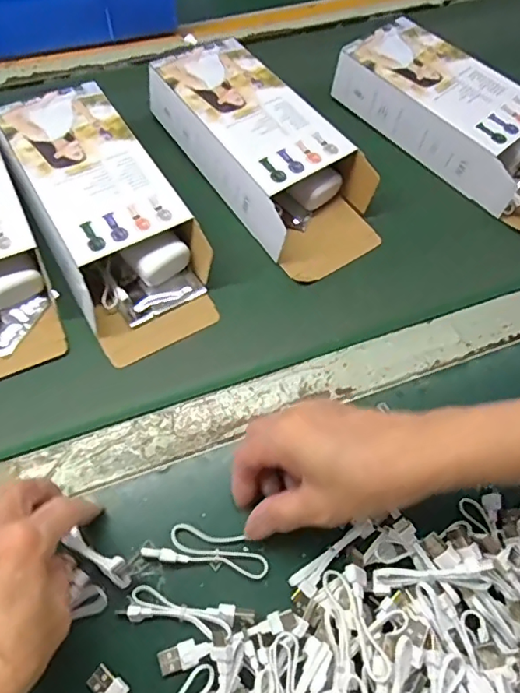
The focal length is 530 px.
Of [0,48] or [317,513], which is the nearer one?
[317,513]

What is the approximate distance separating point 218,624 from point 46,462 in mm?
159

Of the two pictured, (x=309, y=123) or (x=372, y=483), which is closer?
(x=372, y=483)

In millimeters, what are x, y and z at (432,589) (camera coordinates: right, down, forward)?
(101, 143, 312)

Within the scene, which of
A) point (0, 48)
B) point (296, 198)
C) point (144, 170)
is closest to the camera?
point (144, 170)

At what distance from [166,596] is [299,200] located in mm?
349

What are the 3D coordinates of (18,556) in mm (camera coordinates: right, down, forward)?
(-115, 100, 253)

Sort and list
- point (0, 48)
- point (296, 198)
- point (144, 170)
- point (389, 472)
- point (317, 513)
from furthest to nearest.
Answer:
point (0, 48) > point (296, 198) > point (144, 170) > point (317, 513) > point (389, 472)

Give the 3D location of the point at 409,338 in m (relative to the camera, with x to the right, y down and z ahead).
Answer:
(0.120, -0.007, 0.428)

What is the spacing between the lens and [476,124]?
0.477m

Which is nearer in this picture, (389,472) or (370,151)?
(389,472)

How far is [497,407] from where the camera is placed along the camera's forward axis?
0.940 feet

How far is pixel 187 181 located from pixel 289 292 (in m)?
0.155

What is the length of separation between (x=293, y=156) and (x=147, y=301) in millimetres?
176

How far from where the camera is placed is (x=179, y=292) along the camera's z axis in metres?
0.442

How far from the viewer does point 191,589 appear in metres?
0.328

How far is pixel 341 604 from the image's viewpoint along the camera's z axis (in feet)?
1.038

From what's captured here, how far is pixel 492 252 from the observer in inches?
19.05

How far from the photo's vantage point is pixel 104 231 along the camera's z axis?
1.341 ft

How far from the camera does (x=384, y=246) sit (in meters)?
0.498

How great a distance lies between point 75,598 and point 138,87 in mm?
493

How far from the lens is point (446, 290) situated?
480mm

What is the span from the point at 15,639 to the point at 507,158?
526mm
